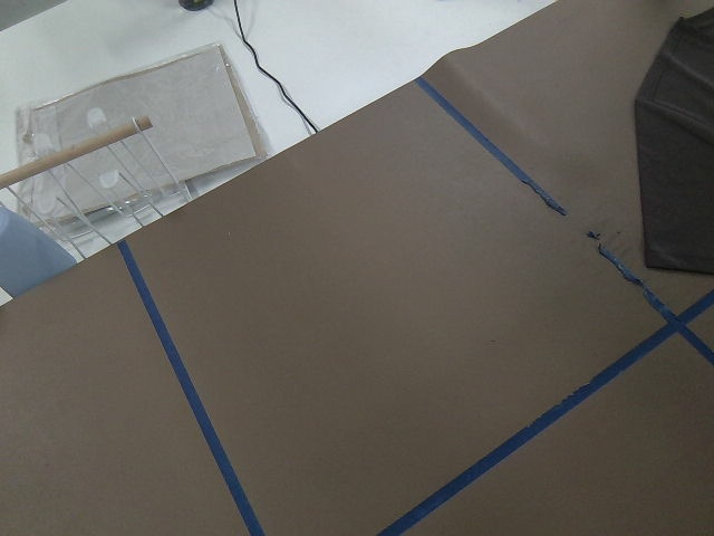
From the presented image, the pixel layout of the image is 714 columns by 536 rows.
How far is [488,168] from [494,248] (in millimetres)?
102

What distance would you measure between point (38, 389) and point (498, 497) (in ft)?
1.430

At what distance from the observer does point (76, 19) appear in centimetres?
95.1

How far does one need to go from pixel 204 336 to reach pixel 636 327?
15.94 inches

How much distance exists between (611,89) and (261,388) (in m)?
0.516

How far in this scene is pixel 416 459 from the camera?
17.19 inches

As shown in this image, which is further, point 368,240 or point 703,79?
point 703,79

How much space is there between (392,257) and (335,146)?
16.4 centimetres

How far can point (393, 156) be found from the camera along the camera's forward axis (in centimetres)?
59.1

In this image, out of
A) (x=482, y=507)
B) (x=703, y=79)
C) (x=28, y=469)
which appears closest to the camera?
(x=482, y=507)

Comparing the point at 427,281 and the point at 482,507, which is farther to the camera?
the point at 427,281

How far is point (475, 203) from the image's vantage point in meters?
0.549

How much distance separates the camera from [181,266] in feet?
1.807

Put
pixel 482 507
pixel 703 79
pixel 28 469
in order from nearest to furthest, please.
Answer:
pixel 482 507, pixel 28 469, pixel 703 79

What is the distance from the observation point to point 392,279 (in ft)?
1.699

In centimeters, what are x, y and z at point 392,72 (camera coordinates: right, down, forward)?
(5.4, -31.0, 80.8)

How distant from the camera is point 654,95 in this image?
59.4 centimetres

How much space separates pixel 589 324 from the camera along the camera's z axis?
0.476 m

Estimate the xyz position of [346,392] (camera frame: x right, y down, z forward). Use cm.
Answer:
(-1.0, 11.0, 47.0)

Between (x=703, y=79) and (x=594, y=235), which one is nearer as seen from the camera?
(x=594, y=235)

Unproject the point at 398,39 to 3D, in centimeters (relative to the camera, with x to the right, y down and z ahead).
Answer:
(6.7, -37.5, 84.1)

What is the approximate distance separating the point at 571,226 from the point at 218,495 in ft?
1.373

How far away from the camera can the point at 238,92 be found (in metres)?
0.808
